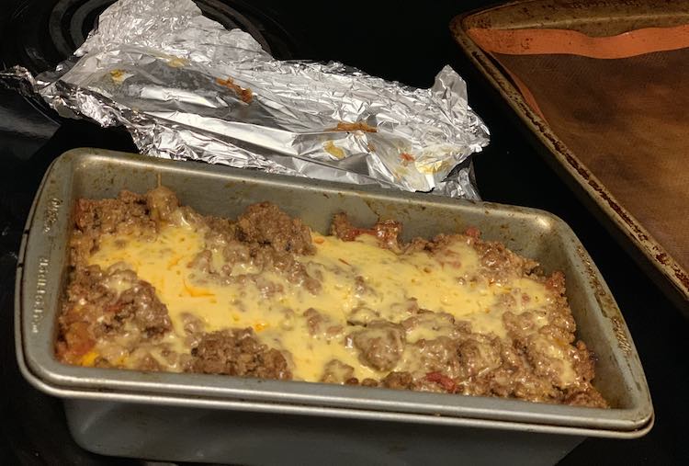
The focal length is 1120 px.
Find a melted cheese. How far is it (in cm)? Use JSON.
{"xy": [334, 296], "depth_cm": 45.1}
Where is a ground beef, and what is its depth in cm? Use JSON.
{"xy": [373, 337], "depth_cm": 43.0}
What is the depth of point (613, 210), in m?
0.554
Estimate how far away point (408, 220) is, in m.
0.488
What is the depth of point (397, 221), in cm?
48.7
